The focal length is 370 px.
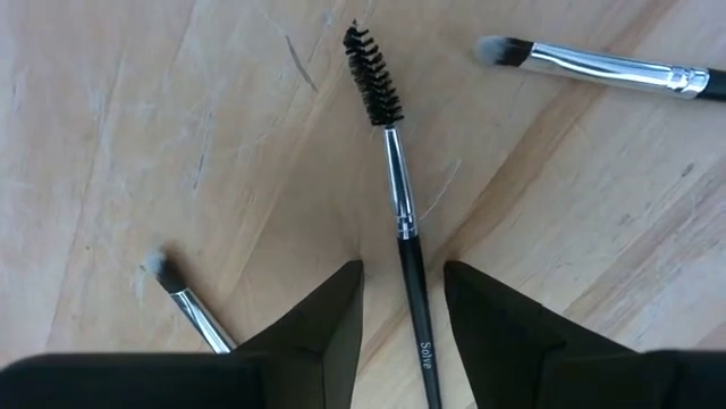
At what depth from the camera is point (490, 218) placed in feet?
0.328

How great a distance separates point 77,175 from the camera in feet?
0.322

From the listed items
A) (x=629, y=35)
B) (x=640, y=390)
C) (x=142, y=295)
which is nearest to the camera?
(x=640, y=390)

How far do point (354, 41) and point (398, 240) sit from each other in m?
0.052

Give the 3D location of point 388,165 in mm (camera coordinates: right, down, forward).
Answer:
(6, -11, 95)

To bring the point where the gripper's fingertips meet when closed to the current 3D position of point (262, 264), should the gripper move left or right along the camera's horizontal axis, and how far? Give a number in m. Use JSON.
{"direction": "left", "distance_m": 0.040}

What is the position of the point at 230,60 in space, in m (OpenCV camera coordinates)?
(-0.032, -0.035, 0.087)

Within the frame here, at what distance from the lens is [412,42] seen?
8.4 cm

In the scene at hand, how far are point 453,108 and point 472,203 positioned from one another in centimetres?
2.6

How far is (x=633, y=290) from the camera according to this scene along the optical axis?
107 millimetres

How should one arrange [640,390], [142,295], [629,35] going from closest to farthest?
[640,390]
[629,35]
[142,295]

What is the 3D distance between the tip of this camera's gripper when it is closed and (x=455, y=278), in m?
0.020

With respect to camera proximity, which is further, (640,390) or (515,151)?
(515,151)

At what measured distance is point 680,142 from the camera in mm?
90

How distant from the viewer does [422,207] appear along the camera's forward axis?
99 millimetres

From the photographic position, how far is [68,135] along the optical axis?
0.308ft

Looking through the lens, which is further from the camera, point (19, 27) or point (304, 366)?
point (19, 27)

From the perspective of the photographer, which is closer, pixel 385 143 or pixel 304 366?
pixel 304 366

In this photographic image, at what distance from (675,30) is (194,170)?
0.120 meters

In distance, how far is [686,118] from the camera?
8.8 centimetres

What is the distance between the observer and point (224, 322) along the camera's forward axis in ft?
0.381

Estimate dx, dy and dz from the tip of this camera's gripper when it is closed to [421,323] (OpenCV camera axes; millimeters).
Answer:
(6, 15, 0)

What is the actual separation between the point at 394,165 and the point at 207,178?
0.050 metres

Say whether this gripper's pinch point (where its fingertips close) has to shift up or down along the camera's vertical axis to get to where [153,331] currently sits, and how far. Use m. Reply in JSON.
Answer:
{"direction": "down", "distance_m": 0.021}

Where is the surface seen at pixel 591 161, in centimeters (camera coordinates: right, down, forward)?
(5.7, -1.2, 9.3)

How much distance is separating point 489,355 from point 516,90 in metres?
0.060

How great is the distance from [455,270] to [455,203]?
0.018 meters
